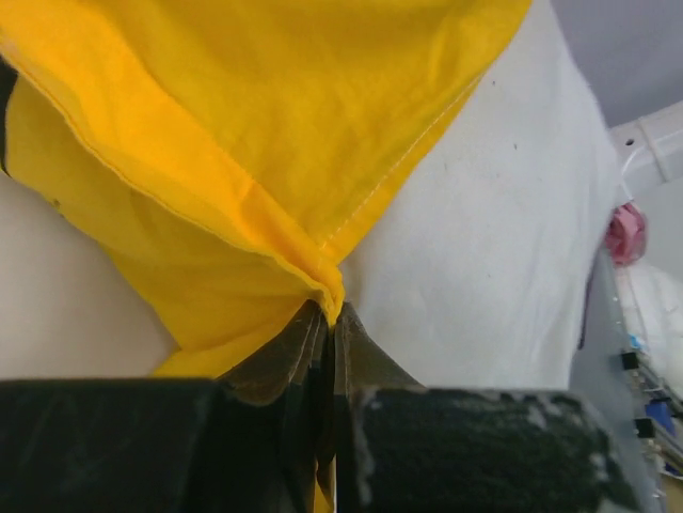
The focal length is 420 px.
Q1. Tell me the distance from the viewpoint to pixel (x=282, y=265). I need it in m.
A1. 0.13 metres

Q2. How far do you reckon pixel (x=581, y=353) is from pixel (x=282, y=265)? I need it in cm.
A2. 64 centimetres

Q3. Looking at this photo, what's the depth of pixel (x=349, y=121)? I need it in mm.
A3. 157 millimetres

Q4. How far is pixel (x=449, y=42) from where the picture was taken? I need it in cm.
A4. 16 centimetres

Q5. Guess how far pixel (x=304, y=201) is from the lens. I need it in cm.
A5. 15 centimetres

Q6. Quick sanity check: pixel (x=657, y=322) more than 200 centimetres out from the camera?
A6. No

